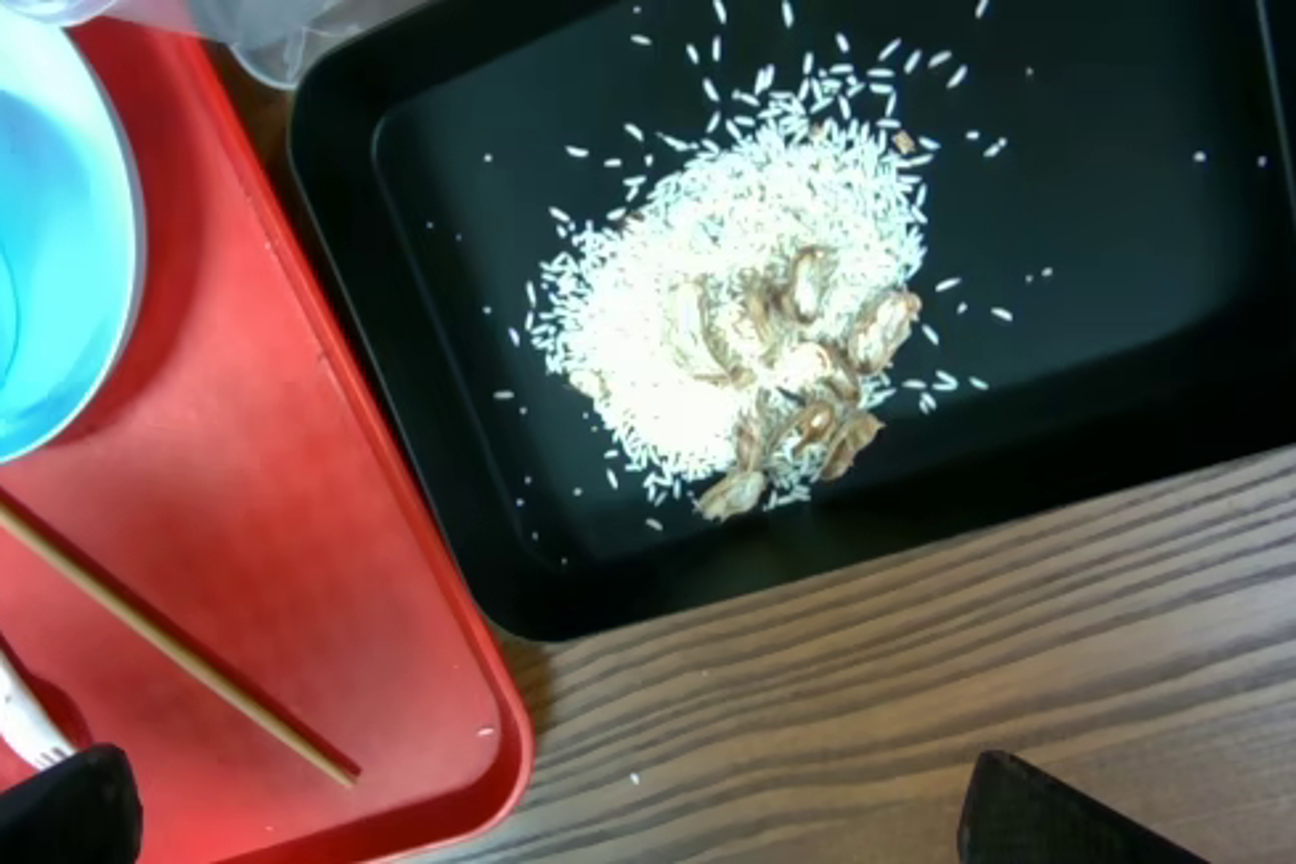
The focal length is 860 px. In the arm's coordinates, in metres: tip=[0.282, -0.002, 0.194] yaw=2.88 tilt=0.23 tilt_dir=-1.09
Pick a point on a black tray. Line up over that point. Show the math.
Black tray: at (1201, 345)
Spot straight below the gripper: (645, 425)
Gap right in the picture ~ 0.163 m
Gap up in the picture ~ 0.030 m
Picture right, in the arm's axes = (cos(yaw), sin(yaw)) = (cos(2.88), sin(2.88)) = (-0.966, 0.259)
Picture up, in the arm's axes = (-sin(yaw), cos(yaw)) = (-0.259, -0.966)
Move = gap right * picture right + gap up * picture up = 0.163 * (-0.966, 0.259) + 0.030 * (-0.259, -0.966) = (-0.165, 0.013) m
Target = tip + move = (0.282, -0.002) + (-0.165, 0.013) = (0.117, 0.011) m
Length of the move = sqrt((-0.165)**2 + 0.013**2) = 0.166 m
Lined up to begin with (within 0.02 m)? 0.166 >= 0.02, so no
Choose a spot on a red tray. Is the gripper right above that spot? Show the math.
Red tray: at (223, 488)
Spot straight below the gripper: (645, 425)
Gap right in the picture ~ -0.157 m
Gap up in the picture ~ -0.031 m
Picture right, in the arm's axes = (cos(yaw), sin(yaw)) = (cos(2.88), sin(2.88)) = (-0.966, 0.259)
Picture up, in the arm's axes = (-sin(yaw), cos(yaw)) = (-0.259, -0.966)
Move = gap right * picture right + gap up * picture up = -0.157 * (-0.966, 0.259) + (-0.031) * (-0.259, -0.966) = (0.160, -0.011) m
Target = tip + move = (0.282, -0.002) + (0.160, -0.011) = (0.442, -0.013) m
Length of the move = sqrt(0.160**2 + (-0.011)**2) = 0.160 m
Lined up (within 0.02 m)? 0.160 >= 0.02, so no
